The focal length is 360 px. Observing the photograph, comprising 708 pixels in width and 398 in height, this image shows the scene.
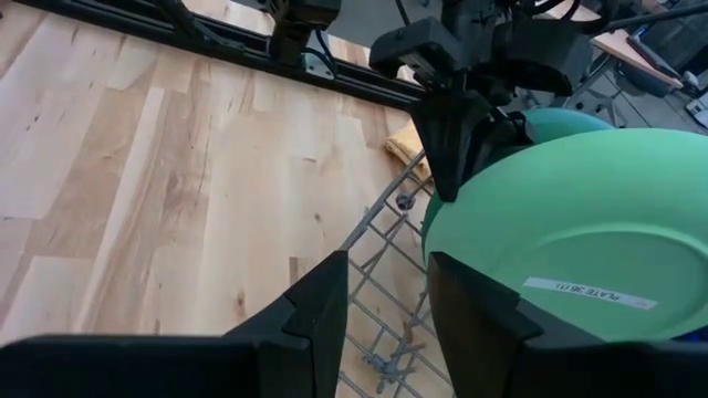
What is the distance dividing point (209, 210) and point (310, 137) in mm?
194

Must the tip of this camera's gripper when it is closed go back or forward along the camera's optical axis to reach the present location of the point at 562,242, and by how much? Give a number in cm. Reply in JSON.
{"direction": "forward", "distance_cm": 11.3}

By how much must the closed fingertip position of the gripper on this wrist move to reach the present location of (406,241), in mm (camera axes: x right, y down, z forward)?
(58, 37, 376)

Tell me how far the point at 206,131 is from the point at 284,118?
0.118m

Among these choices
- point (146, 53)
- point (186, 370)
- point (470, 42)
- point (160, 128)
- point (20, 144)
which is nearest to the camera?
point (186, 370)

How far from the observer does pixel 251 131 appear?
484mm

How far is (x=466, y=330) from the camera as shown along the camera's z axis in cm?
7.7

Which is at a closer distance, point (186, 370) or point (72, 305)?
point (186, 370)

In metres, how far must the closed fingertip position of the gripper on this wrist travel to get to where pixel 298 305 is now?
0.046

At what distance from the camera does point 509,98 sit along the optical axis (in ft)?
0.920

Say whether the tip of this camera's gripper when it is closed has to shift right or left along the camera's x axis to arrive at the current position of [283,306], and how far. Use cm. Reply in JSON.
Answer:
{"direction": "left", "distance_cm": 2.4}

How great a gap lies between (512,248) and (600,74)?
3.256 metres

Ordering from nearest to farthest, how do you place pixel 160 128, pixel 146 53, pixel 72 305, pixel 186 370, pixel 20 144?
pixel 186 370 → pixel 72 305 → pixel 20 144 → pixel 160 128 → pixel 146 53

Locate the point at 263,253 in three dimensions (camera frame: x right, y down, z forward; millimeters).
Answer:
(-100, 58, 387)

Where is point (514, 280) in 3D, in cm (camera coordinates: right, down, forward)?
(11.0, 5.5, 24.5)

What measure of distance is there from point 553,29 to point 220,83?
430 millimetres

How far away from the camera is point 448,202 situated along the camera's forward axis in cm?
25.8

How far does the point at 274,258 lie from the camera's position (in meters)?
0.390

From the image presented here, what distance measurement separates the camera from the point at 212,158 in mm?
431

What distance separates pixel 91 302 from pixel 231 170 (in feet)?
0.644

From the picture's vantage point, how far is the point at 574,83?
0.808 ft

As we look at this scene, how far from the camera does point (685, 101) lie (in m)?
4.186

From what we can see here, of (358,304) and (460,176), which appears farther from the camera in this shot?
(358,304)

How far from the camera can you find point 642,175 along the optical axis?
19.4 centimetres

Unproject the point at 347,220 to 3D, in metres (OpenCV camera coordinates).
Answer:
(-0.010, 0.026, 0.464)

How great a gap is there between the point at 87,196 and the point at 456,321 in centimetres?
38.7

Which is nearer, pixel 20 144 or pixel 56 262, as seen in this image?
pixel 56 262
